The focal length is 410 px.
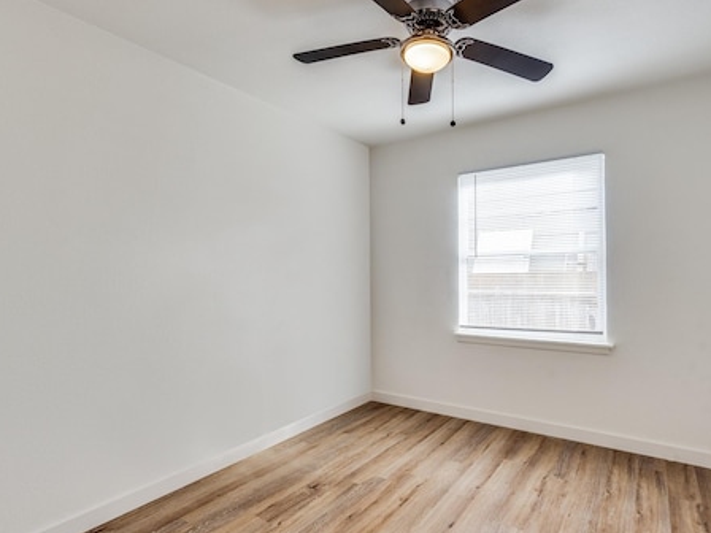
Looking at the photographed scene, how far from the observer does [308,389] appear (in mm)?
3536

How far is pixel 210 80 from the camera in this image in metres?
2.88

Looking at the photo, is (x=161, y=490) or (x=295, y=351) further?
(x=295, y=351)

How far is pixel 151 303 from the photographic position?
8.51 feet

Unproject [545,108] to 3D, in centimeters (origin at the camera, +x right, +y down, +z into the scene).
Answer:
(150, -124, 307)

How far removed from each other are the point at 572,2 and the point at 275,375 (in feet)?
9.87

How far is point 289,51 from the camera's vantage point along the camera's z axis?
2480 mm

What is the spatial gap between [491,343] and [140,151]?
9.21 feet

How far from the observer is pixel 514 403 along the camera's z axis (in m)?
3.22

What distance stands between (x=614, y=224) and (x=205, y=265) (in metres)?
2.85

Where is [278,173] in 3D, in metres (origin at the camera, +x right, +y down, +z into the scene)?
(-0.56, -0.71, 3.33)

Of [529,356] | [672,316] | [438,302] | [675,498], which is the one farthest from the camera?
[438,302]

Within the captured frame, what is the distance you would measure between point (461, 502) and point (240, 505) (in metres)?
1.26

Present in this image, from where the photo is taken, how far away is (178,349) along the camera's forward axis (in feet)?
8.90

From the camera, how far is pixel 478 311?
3.53m

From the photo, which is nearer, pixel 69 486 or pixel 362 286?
pixel 69 486

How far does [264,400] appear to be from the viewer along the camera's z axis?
10.5 feet

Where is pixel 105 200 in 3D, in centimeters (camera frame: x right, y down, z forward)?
(-130, -34, 242)

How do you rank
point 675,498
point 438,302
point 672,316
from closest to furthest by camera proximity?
point 675,498 < point 672,316 < point 438,302

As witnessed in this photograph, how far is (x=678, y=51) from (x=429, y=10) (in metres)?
1.62

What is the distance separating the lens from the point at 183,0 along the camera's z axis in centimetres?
211

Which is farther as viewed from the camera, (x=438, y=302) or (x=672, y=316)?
(x=438, y=302)

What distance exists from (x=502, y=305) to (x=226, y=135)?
2480 mm
